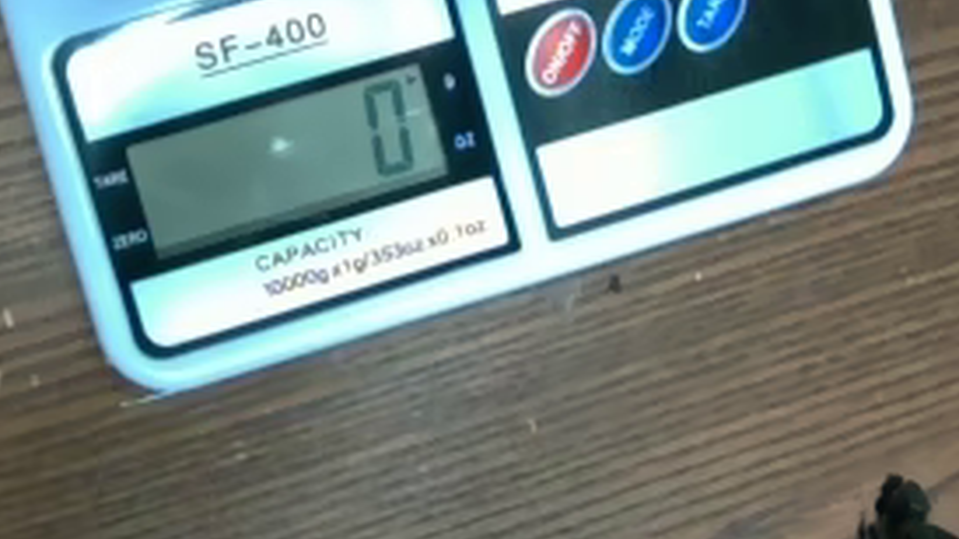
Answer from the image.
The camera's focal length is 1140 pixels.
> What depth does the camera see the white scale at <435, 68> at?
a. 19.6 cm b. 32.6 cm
a
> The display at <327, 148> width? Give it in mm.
19 mm
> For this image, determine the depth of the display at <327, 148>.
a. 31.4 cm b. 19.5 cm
b
